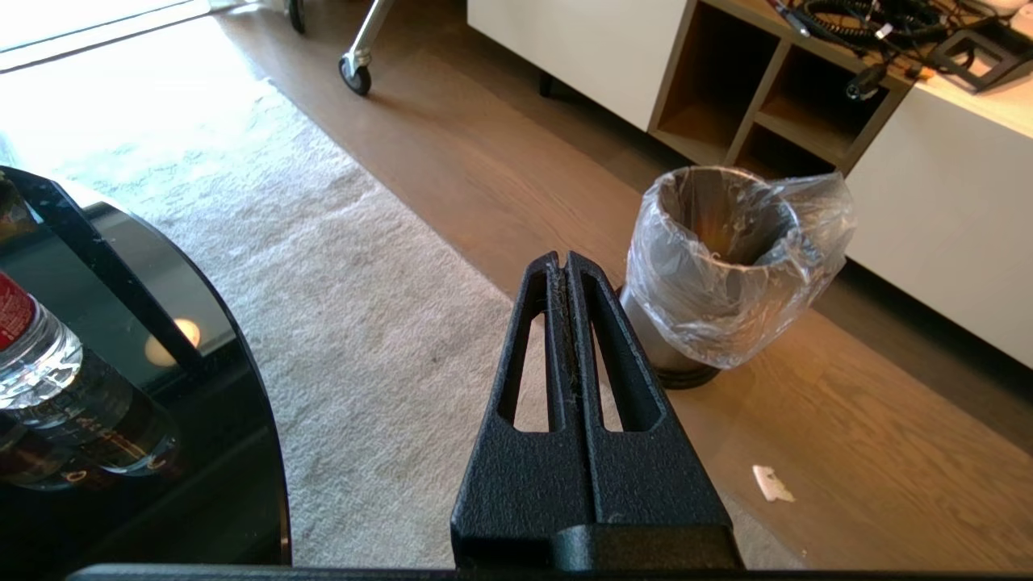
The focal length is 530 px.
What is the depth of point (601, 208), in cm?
115.8
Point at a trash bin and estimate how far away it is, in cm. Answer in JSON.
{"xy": [754, 269], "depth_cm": 64.8}
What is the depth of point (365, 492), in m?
0.764
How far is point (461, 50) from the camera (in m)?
1.510
